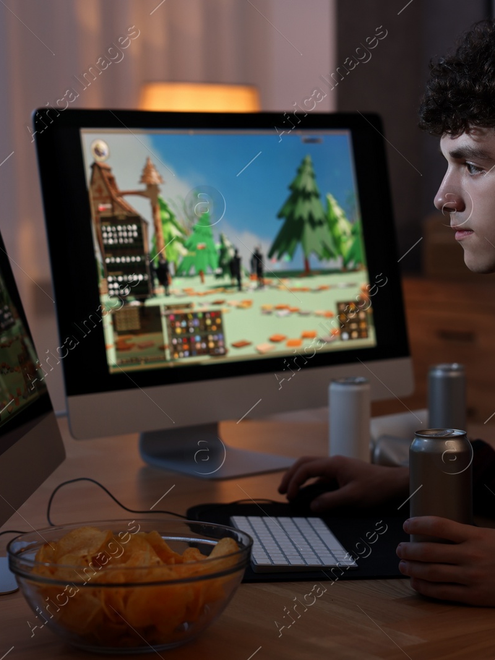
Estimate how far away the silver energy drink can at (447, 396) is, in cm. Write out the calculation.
Opposite edges: (447, 363), (446, 428)
True size ≈ 10.4 cm
Size in pixels = √((447 - 446)² + (428 - 363)²) = 65 px
Focal length ≈ 890 px
Depth = focal length × true size / size in pixels = 890 × 10.4 / 65 = 142.4 cm
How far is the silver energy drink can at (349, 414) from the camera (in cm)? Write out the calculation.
Opposite edges: (349, 377), (349, 457)
True size ≈ 12.0 cm
Size in pixels = 457 - 377 = 80 px
Depth = focal length × true size / size in pixels = 890 × 12.0 / 80 = 133.5 cm
